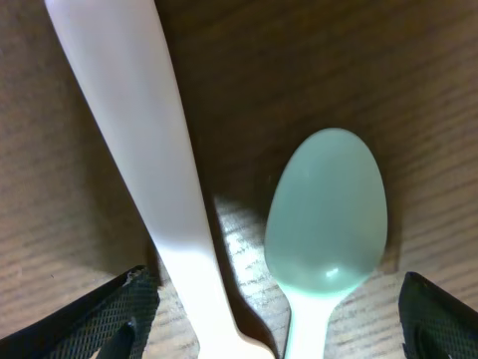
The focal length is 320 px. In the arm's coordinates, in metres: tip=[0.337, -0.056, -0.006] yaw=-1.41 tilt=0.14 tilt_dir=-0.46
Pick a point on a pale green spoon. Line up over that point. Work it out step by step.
Pale green spoon: at (327, 229)
Going straight down, the gripper lands at: (271, 282)
Error right in the image ~ 0.014 m
Error up in the image ~ 0.022 m
Image right, in the arm's axes = (cos(yaw), sin(yaw)) = (cos(-1.41), sin(-1.41)) = (0.160, -0.987)
Image up, in the arm's axes = (-sin(yaw), cos(yaw)) = (0.987, 0.160)
Move = error right * image right + error up * image up = 0.014 * (0.160, -0.987) + 0.022 * (0.987, 0.160) = (0.024, -0.010) m
New position = tip + move = (0.337, -0.056) + (0.024, -0.010) = (0.361, -0.066) m
Distance to move = sqrt(0.024**2 + (-0.010)**2) = 0.026 m
Lined up before moving (within 0.02 m)? 0.026 >= 0.02, so no
